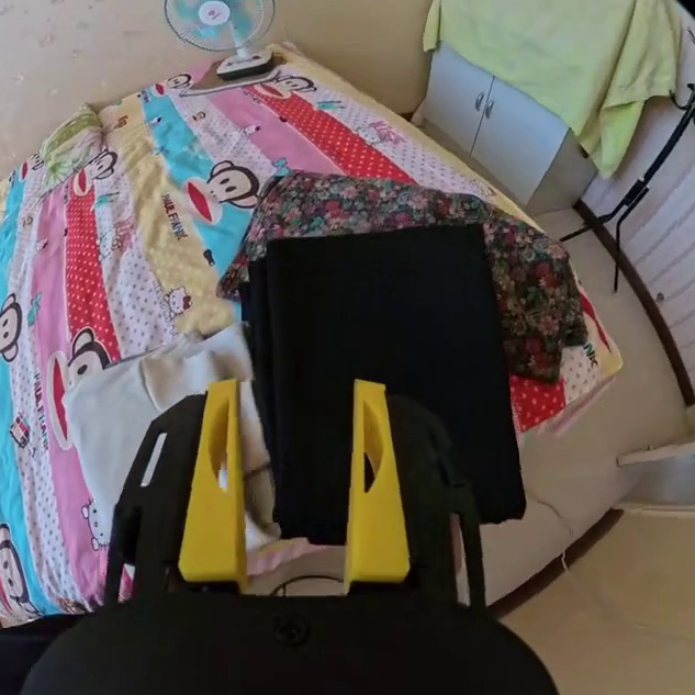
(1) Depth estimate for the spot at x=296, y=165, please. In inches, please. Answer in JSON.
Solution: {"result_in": 24.8}
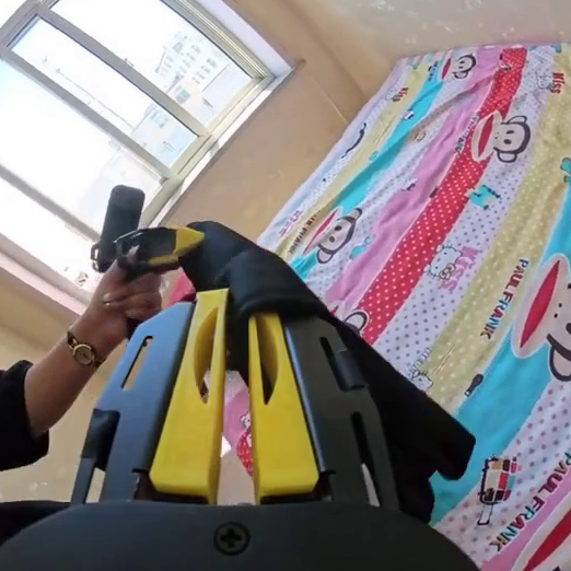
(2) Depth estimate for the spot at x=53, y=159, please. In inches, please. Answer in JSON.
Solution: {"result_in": 49.6}
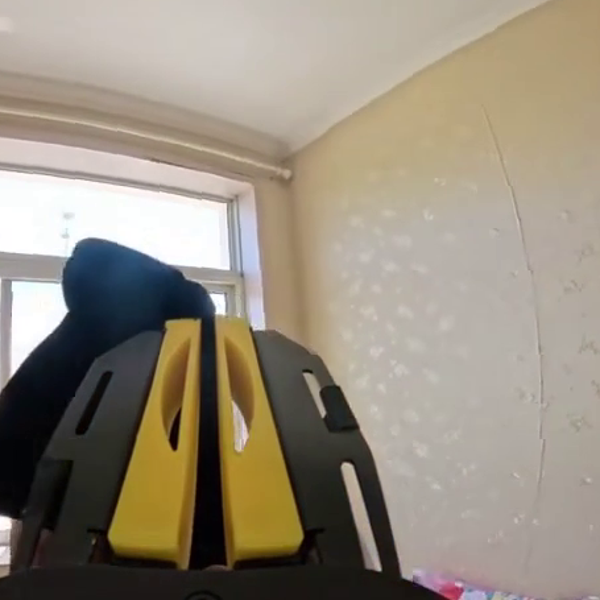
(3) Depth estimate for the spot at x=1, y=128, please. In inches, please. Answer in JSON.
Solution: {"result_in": 55.5}
